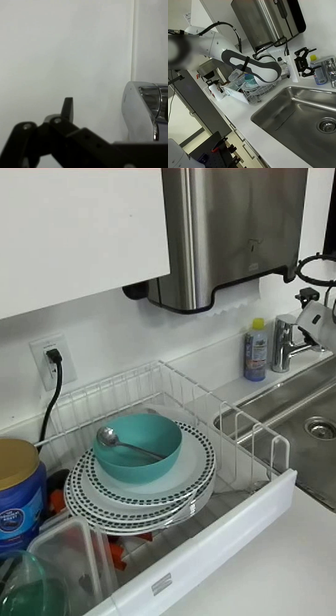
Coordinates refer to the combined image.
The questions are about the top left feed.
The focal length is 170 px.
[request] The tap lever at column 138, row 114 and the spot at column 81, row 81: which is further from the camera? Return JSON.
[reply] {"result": "spot at column 81, row 81"}
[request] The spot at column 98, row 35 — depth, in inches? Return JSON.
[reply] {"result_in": 12.2}
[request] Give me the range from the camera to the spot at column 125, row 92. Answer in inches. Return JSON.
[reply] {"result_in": 9.6}
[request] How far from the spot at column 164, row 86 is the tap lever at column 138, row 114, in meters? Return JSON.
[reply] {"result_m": 0.080}
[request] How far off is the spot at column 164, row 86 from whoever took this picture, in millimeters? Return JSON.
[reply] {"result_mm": 233}
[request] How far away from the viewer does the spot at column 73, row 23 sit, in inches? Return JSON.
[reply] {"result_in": 12.1}
